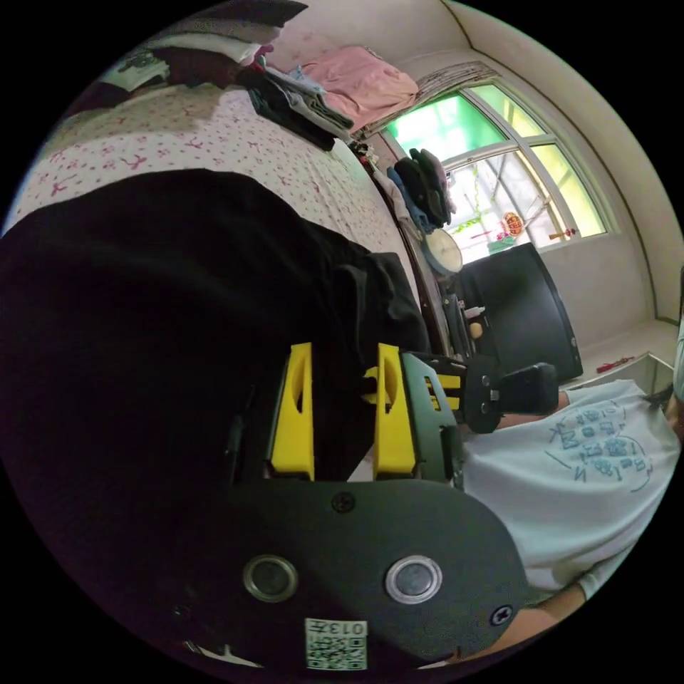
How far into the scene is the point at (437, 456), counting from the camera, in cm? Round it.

6 centimeters

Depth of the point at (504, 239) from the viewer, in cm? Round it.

267 centimeters

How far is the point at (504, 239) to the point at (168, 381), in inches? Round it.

175 inches

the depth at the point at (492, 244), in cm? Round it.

287 centimeters

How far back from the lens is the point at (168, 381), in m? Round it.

0.10 meters

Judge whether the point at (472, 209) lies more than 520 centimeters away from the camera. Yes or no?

no

